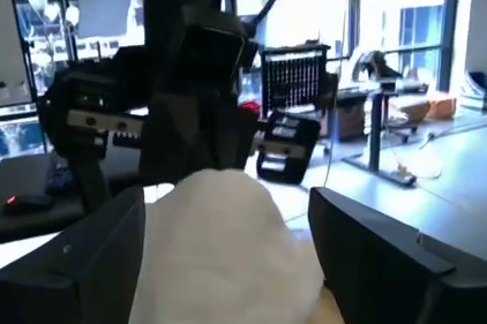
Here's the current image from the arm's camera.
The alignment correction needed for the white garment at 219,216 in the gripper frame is 0.2 cm left and 3.7 cm down.
